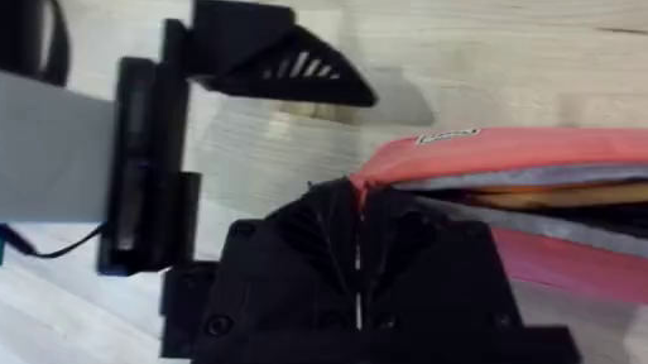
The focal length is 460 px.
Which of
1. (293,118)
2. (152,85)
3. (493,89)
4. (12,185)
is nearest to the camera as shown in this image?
(12,185)

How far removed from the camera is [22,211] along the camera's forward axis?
0.18 m

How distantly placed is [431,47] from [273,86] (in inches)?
5.85

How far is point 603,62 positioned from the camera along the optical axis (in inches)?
11.05

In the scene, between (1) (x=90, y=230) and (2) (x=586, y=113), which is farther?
(1) (x=90, y=230)

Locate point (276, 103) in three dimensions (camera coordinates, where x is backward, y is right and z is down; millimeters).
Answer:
(-404, -41, -69)

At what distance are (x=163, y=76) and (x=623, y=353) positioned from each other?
0.30 m

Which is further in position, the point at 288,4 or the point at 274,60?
the point at 288,4

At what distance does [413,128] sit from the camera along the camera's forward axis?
34.1 cm

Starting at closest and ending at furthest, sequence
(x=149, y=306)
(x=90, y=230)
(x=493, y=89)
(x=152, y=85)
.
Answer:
(x=152, y=85) → (x=493, y=89) → (x=149, y=306) → (x=90, y=230)

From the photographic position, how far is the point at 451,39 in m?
0.33

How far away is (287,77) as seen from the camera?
24.5 centimetres

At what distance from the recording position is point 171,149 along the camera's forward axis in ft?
0.75

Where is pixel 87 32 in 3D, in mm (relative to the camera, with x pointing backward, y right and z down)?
(-539, -269, -172)

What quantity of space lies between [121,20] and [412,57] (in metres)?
0.34

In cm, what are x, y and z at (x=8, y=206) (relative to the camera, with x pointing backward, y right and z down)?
(-17.7, -11.5, 0.9)

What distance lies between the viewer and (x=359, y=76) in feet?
0.82

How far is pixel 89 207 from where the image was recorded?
210 mm

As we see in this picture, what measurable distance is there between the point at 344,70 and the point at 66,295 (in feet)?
1.40

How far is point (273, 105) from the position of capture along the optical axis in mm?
404

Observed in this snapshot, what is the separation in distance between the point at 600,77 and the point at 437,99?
0.11 metres

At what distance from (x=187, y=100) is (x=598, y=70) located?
25.1 cm

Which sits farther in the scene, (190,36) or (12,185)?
(190,36)
